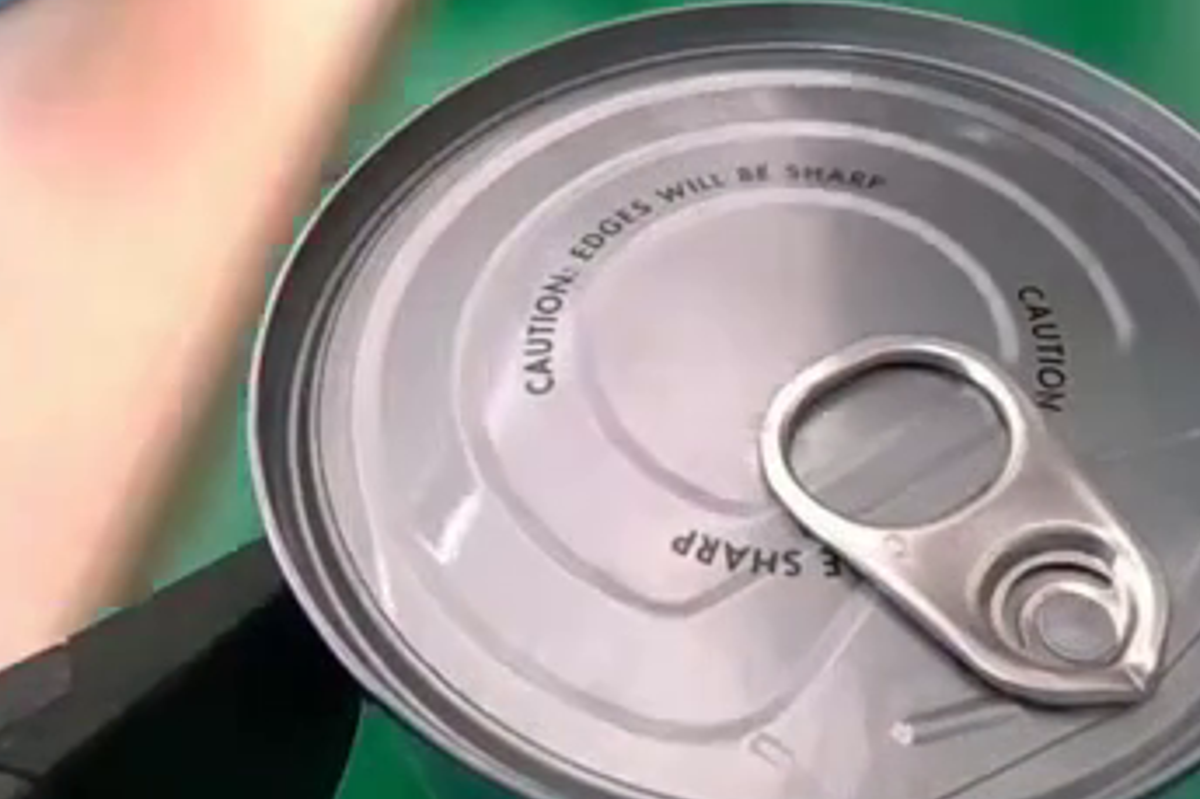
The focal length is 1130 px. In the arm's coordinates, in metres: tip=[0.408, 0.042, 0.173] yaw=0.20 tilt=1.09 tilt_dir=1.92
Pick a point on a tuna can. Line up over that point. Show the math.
Tuna can: at (807, 469)
Going straight down, the gripper lands at: (797, 549)
Offset right in the picture ≈ 0.007 m
Offset up in the picture ≈ -0.013 m, after correcting for the viewing angle (in raw pixels, the point is above the landing spot)
Picture right, in the arm's axes = (cos(yaw), sin(yaw)) = (cos(0.20), sin(0.20)) = (0.980, 0.199)
Picture up, in the arm's axes = (-sin(yaw), cos(yaw)) = (-0.199, 0.980)
Move = offset right × picture right + offset up × picture up = 0.007 × (0.980, 0.199) + (-0.013) × (-0.199, 0.980) = (0.009, -0.011) m
New position = tip + move = (0.408, 0.042) + (0.009, -0.011) = (0.417, 0.031) m
Length of the move = √(0.009² + (-0.011)²) = 0.014 m
Lined up already (within 0.02 m)? 0.014 < 0.02, so yes
